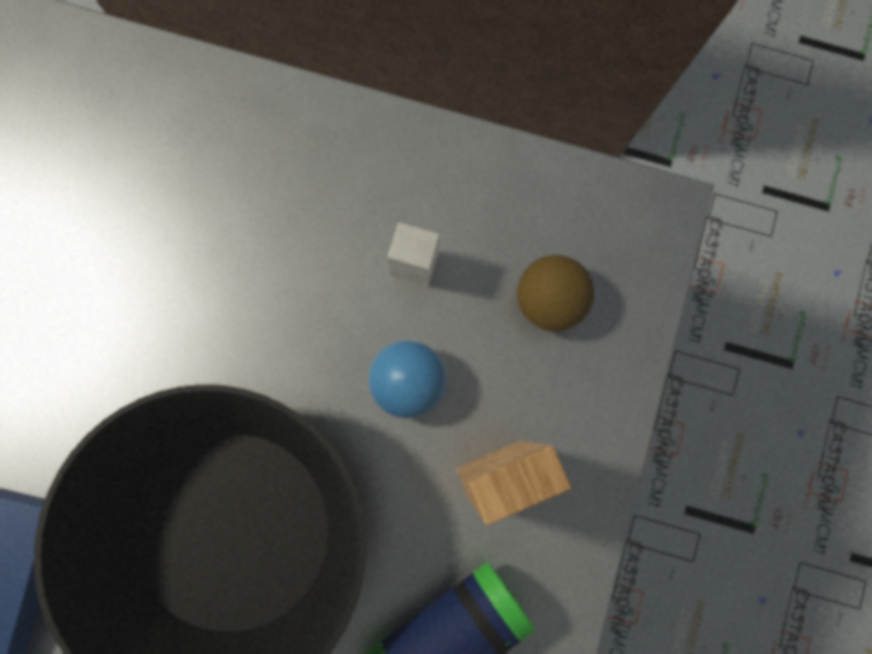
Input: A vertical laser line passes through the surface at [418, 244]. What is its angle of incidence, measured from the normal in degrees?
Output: 0
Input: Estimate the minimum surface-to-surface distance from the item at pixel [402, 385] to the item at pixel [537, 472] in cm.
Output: 5.5
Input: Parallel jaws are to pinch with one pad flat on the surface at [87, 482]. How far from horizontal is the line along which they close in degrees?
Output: 16
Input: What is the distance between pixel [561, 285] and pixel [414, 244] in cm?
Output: 12.6
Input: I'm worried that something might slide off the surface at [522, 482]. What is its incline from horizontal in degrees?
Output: 0
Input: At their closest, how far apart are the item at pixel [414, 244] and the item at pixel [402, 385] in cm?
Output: 5.4
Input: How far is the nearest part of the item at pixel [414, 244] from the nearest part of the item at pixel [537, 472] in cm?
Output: 15.9
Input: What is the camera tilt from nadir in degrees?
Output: 7
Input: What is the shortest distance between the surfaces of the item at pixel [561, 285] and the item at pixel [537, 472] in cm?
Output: 9.7
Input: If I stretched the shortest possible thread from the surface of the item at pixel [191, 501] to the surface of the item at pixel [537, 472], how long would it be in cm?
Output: 8.0
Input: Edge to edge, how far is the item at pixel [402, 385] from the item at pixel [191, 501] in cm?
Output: 5.8
